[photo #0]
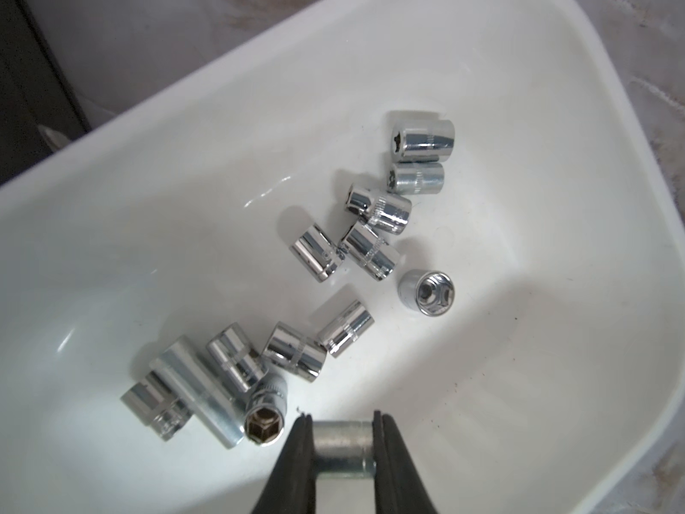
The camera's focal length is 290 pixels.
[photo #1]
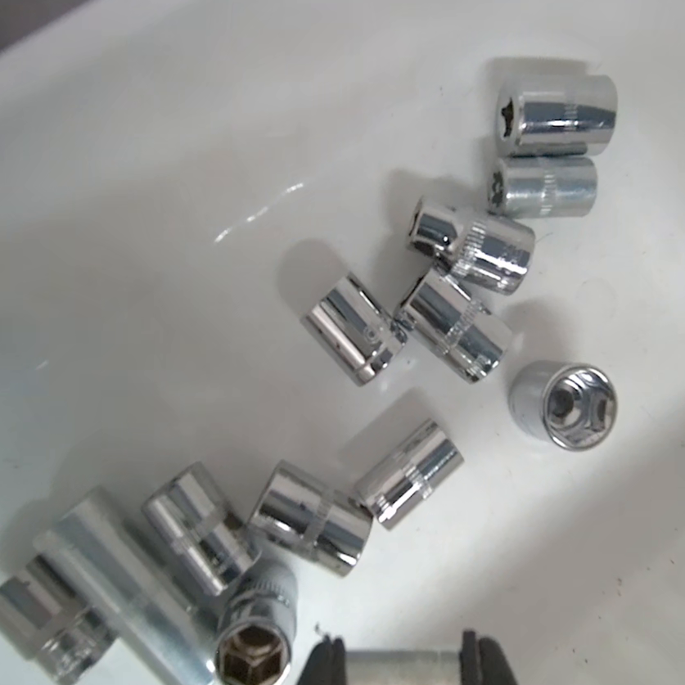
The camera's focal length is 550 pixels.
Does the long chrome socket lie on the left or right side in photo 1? Left
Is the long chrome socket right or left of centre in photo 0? Left
